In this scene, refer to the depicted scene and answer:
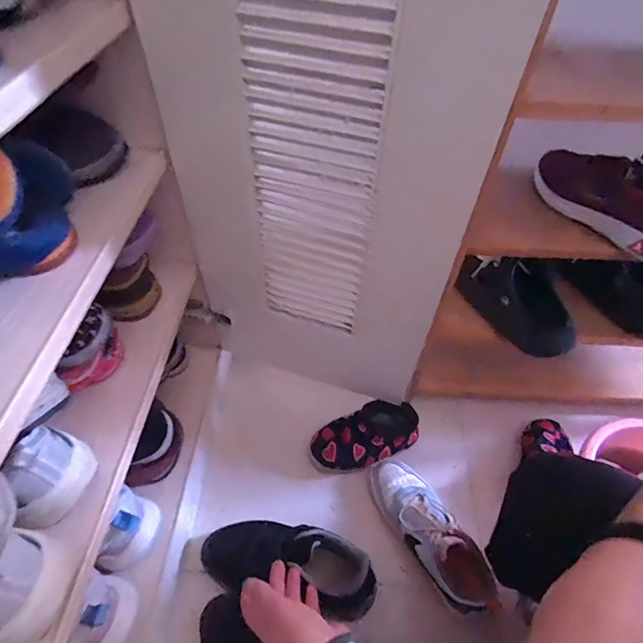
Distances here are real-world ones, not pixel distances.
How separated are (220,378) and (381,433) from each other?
33.4 cm

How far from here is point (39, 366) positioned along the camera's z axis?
32.5 centimetres

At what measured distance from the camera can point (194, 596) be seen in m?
0.651

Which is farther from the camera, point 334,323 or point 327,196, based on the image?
point 334,323

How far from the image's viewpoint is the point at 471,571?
28.51 inches

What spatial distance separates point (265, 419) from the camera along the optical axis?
0.857m

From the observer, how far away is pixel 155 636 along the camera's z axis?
0.603 metres

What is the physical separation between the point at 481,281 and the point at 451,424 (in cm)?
30.6

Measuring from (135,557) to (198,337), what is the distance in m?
0.371

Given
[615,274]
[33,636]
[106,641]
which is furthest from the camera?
[615,274]

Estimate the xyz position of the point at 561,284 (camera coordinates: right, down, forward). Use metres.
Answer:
(0.385, -0.059, 0.668)

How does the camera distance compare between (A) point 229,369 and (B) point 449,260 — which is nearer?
(B) point 449,260

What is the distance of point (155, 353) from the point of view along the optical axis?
1.952ft

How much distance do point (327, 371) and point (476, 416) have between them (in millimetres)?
320

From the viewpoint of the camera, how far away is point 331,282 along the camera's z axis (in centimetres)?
59.2

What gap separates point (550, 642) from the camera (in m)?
0.205

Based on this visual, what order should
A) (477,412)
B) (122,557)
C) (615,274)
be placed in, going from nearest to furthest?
(122,557) < (615,274) < (477,412)

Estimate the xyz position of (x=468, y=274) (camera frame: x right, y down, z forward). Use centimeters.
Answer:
(23.9, -7.6, 68.1)

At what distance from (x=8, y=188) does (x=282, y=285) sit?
1.190 ft

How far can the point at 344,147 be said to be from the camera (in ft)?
1.430

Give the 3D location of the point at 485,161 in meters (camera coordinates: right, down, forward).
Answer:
(0.175, -0.172, 0.446)

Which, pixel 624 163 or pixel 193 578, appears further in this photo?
pixel 193 578

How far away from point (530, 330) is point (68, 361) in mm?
635
